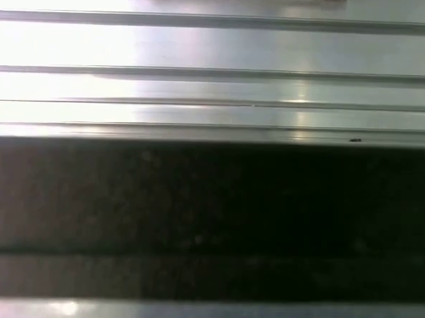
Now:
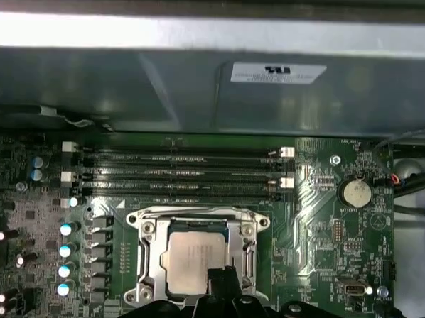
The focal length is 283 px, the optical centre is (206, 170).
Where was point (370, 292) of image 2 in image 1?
out of view
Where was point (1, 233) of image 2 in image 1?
out of view
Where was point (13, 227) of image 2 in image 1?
out of view
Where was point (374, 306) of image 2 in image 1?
out of view
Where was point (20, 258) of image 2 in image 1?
out of view
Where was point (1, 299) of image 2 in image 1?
out of view
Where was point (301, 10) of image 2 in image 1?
moved
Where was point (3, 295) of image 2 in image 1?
out of view
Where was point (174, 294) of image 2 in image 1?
out of view
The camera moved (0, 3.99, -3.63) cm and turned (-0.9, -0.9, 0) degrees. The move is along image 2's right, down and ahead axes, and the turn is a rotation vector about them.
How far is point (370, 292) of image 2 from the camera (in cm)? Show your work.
Match in image 1: out of view, so can't triangulate
Depth by eye ≈ 19.0 cm
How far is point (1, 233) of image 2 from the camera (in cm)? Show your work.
Match in image 1: out of view, so can't triangulate
Depth by eye ≈ 18.9 cm
